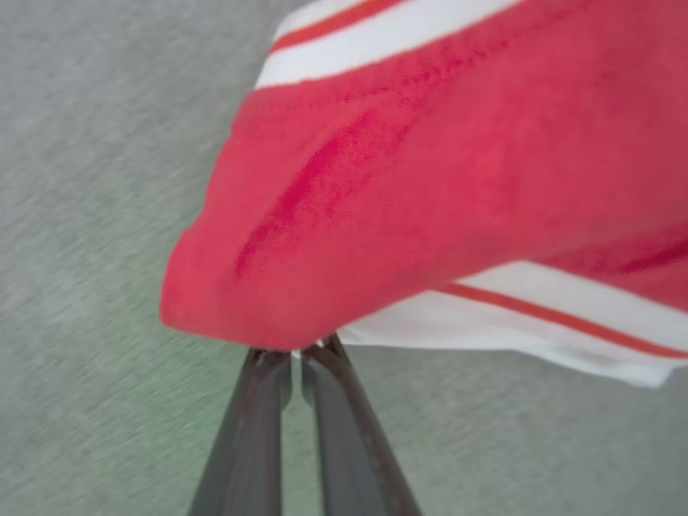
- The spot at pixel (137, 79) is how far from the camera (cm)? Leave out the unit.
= 9.2
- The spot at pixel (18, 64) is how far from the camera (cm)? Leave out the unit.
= 9.1
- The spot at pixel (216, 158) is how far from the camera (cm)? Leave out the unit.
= 9.3
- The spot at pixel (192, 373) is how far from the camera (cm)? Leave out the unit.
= 10.0
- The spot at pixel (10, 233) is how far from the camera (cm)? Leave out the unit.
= 9.5
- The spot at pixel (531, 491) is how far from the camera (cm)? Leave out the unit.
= 11.4
